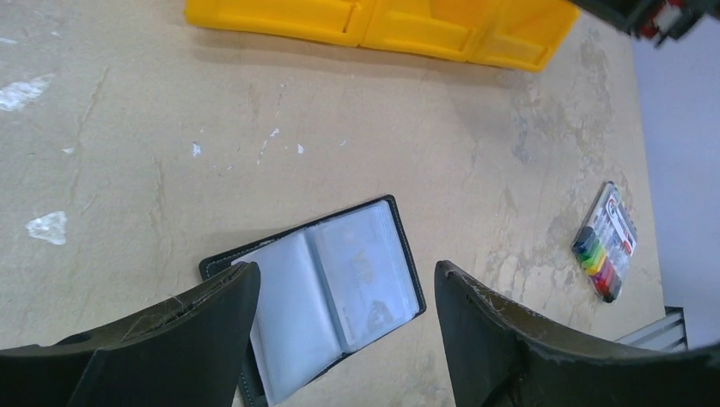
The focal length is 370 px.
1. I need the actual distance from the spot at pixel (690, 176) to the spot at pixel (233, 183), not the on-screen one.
roughly 69.3 centimeters
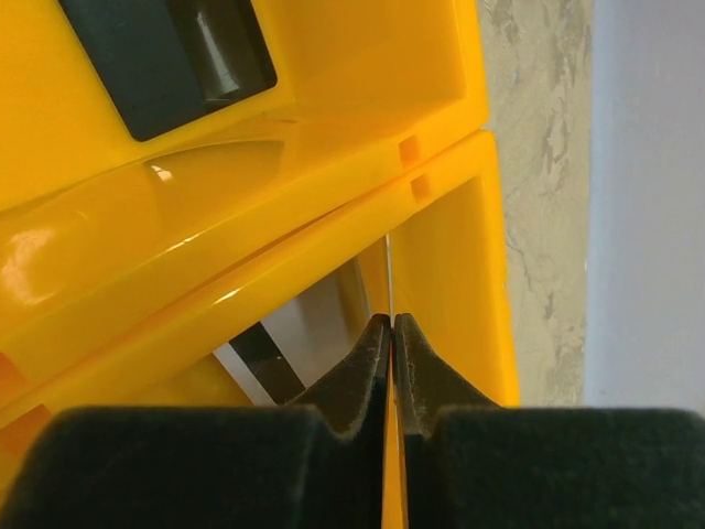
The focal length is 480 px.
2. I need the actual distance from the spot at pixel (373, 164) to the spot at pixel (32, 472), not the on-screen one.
roughly 8.4 centimeters
